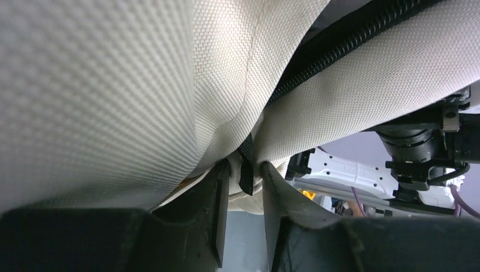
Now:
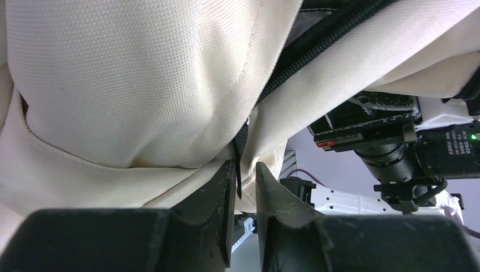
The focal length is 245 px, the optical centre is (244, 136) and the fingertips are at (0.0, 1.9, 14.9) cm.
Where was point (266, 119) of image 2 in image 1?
[272, 128]
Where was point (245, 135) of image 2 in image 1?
[250, 146]
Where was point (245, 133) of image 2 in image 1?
[251, 143]
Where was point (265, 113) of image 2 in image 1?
[271, 120]
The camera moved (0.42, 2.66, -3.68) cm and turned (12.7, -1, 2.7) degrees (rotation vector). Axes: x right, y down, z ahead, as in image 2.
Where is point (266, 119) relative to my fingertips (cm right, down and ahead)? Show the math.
Same point in image 1: (272, 128)
Lens distortion: small
Without the rotation = (272, 128) rotated by (-12.7, 1, -2.7) degrees = (278, 181)
Parallax in y = 181 - 119 = 62 px
Pixels from centre = 181 - 136 = 45 px
Depth = (focal length * move down - pixels from centre * move ahead) / parallax = (245 * 2.66 - 45 * (-3.68)) / 62 = (651.7 - (-165.6)) / 62 = 817.3 / 62 = 13.2 cm
Right of the camera = (x - centre x) * depth / focal length = (266 - 244) * 13.2 / 245 = 1.2 cm
Down from the camera = (y - centre y) * depth / focal length = (119 - 136) * 13.2 / 245 = -0.9 cm
From the fingertips = (right, down, depth) - fingertips = (1.2, -0.9, 13.2) - (0.0, 1.9, 14.9) = (1.2, -2.8, -1.7) cm
Between the fingers? no
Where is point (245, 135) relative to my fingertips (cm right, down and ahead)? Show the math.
Same point in image 1: (250, 146)
Lens distortion: small
Without the rotation = (250, 146) rotated by (-12.7, 1, -2.7) degrees = (256, 201)
Parallax in y = 201 - 135 = 66 px
Pixels from centre = 201 - 136 = 65 px
Depth = (focal length * move down - pixels from centre * move ahead) / parallax = (245 * 2.66 - 65 * (-3.68)) / 66 = (651.7 - (-239.2)) / 66 = 890.9 / 66 = 13.5 cm
Right of the camera = (x - centre x) * depth / focal length = (245 - 244) * 13.5 / 245 = 0.1 cm
Down from the camera = (y - centre y) * depth / focal length = (135 - 136) * 13.5 / 245 = -0.1 cm
From the fingertips = (right, down, depth) - fingertips = (0.1, -0.1, 13.5) - (0.0, 1.9, 14.9) = (0.1, -2.0, -1.4) cm
Between the fingers? no
